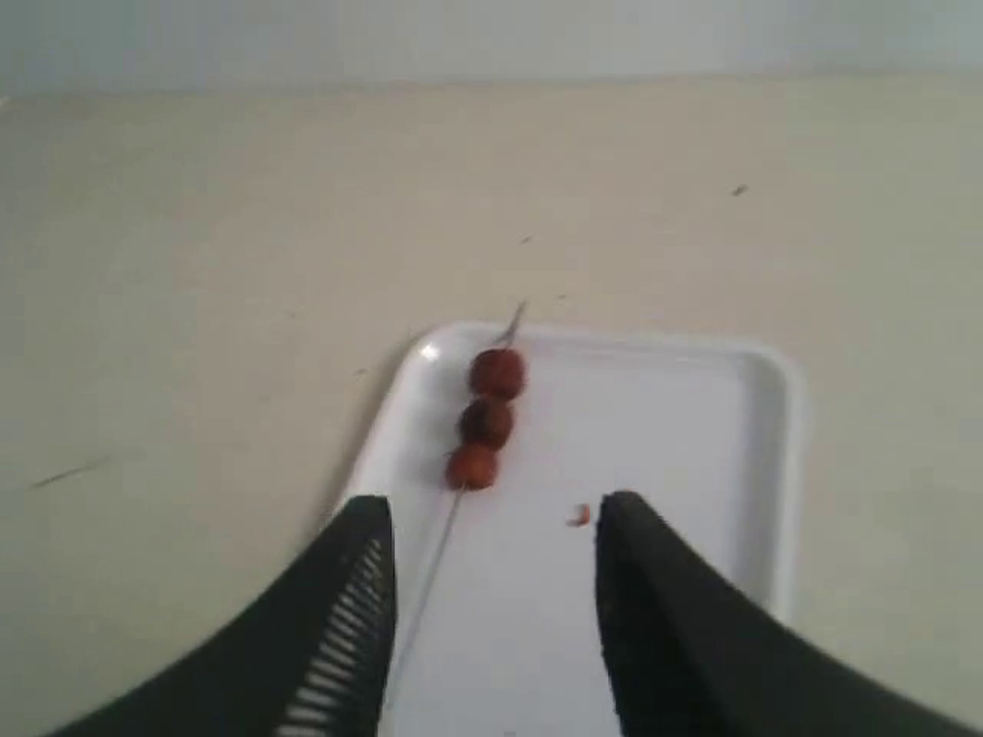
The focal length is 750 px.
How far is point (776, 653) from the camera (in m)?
0.074
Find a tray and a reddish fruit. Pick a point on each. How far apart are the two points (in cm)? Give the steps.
Tray: pixel (681, 421), depth ≈ 34.6 cm
Reddish fruit: pixel (496, 369), depth ≈ 36.0 cm
Difference in the image plane ≈ 8.7 cm
Depth difference = 36.0 - 34.6 = 1.4 cm
Straight-line distance = √(difference in the image plane² + depth difference²) = √(8.7² + 1.4²) = 8.8 cm
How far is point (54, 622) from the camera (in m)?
0.351
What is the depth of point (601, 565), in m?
0.112
